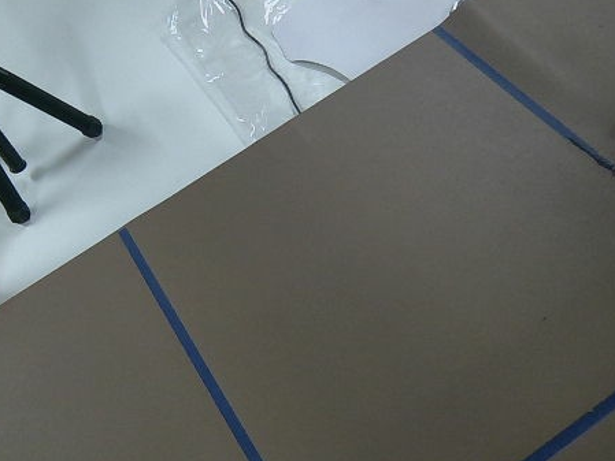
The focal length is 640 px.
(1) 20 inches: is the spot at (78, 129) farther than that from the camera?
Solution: Yes.
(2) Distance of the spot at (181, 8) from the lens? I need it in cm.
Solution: 96.1 centimetres.
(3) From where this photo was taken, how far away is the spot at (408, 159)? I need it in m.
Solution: 0.628 metres.
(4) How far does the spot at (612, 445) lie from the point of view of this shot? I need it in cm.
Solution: 46.7 centimetres.
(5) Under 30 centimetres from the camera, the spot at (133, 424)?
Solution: No.
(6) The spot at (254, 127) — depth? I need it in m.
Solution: 0.819 metres.
